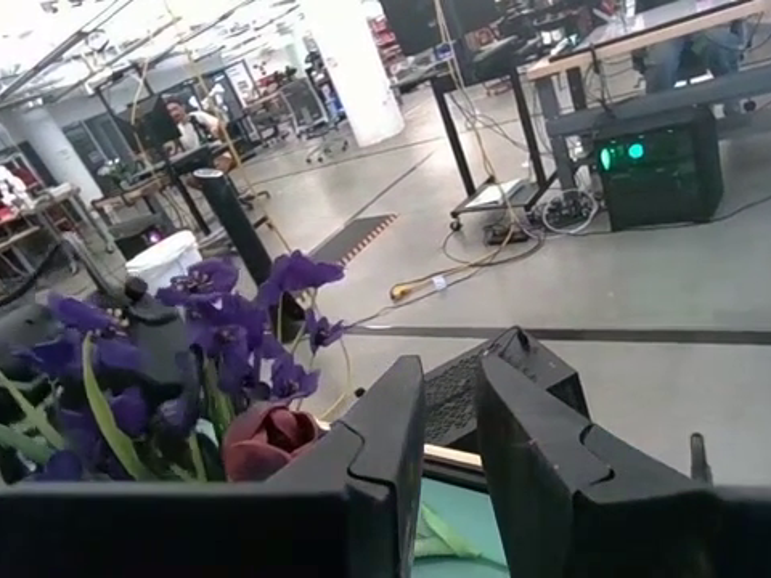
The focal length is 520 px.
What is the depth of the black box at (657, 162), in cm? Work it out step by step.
Physical size ~ 49.2 cm
Edge pixels: (652, 117), (664, 222)
Size in pixels = sqrt((664 - 652)**2 + (222 - 117)**2) = 106 px
Depth = focal length * physical size / size in pixels = 520 * 49.2 / 106 = 241.4 cm
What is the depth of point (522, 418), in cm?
7.6
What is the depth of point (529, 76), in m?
2.391
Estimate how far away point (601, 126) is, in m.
2.423
